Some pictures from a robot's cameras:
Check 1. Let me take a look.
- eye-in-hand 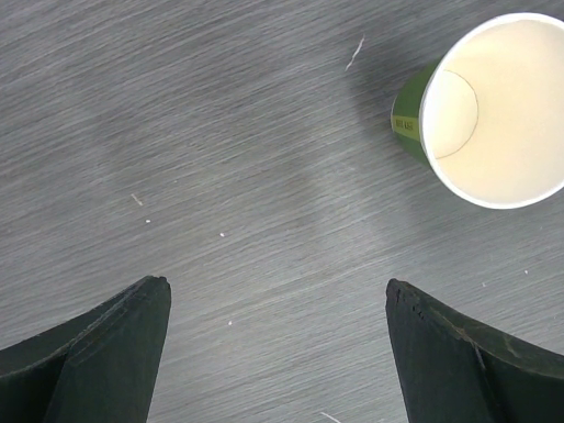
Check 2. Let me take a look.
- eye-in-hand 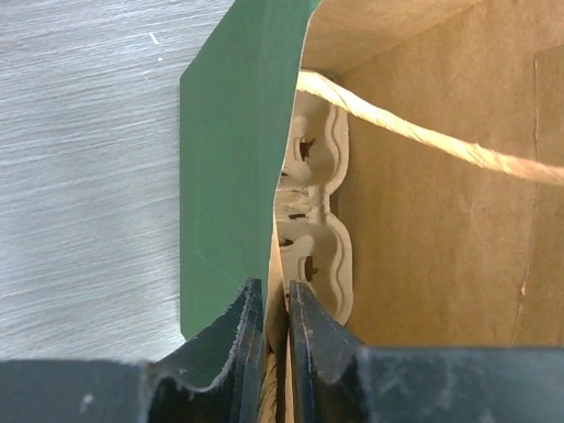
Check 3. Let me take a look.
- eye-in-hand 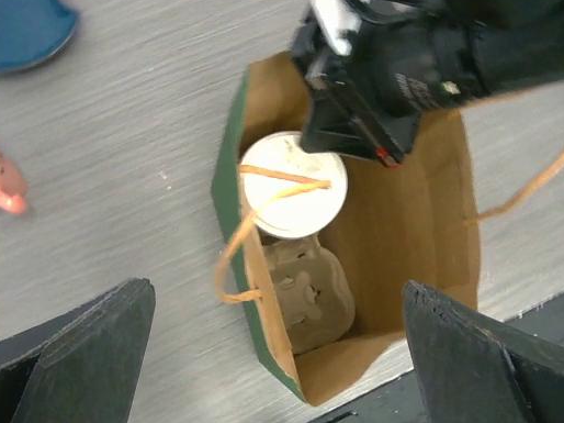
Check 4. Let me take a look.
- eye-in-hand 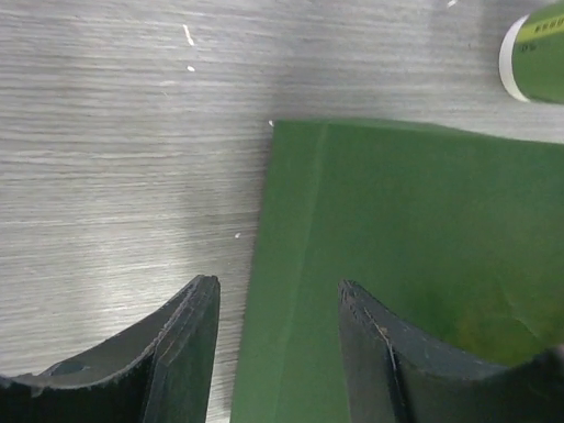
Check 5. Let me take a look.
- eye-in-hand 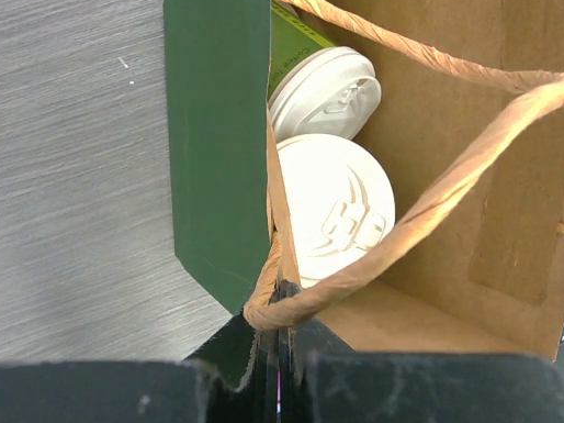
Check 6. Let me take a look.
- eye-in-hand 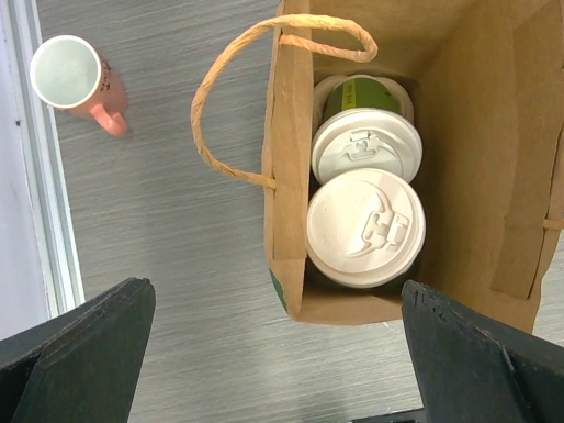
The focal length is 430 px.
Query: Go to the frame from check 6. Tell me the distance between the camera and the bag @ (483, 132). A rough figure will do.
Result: About 28 cm.
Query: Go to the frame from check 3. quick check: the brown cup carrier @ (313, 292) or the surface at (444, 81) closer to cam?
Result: It looks like the surface at (444, 81) is nearer.
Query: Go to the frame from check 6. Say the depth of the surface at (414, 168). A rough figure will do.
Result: Somewhere near 35 cm.
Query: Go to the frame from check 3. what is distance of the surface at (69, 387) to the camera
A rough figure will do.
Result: Close to 9 cm.
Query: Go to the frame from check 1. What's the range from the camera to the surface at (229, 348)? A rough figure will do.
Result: Estimated at 35 cm.
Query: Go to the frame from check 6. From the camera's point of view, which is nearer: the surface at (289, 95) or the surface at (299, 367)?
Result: The nearer one is the surface at (289, 95).
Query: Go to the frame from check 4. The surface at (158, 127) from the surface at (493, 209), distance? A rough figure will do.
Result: About 18 cm apart.
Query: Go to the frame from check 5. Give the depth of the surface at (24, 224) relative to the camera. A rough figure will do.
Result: The depth is 36 cm.
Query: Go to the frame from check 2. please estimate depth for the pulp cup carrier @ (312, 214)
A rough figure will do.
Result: 35 cm, roughly.
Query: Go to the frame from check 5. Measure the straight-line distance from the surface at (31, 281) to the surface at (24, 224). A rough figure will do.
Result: roughly 5 cm
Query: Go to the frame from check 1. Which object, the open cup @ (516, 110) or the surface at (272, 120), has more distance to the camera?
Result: the surface at (272, 120)
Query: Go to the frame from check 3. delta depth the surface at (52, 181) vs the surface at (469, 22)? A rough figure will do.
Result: 34 cm behind.
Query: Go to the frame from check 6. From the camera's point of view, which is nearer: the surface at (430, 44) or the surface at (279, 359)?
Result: It's the surface at (430, 44).
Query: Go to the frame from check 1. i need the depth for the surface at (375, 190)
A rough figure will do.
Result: It's about 32 cm away.
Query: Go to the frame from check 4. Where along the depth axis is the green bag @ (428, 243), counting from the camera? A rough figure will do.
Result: I'd say 15 cm.
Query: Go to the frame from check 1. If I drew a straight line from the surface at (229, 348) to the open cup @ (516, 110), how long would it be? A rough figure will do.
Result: Around 27 cm.
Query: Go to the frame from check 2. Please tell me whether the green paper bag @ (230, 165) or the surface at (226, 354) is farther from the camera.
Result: The green paper bag @ (230, 165).
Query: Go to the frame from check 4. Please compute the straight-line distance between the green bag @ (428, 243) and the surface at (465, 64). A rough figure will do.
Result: Just about 21 cm.
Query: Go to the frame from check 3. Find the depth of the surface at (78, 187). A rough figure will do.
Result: Around 52 cm.
